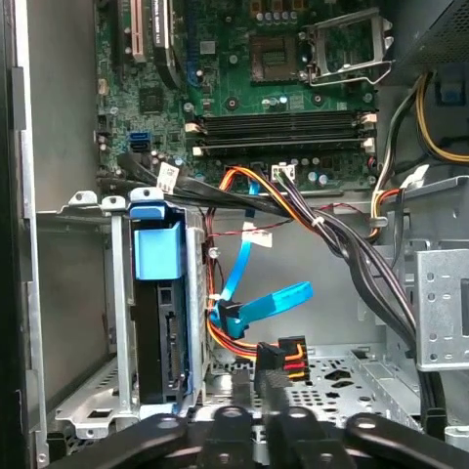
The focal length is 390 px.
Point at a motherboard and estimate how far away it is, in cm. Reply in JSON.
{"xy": [207, 92], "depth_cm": 33.8}
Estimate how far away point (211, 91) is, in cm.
34.0
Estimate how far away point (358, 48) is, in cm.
32.4
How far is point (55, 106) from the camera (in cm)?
26.7
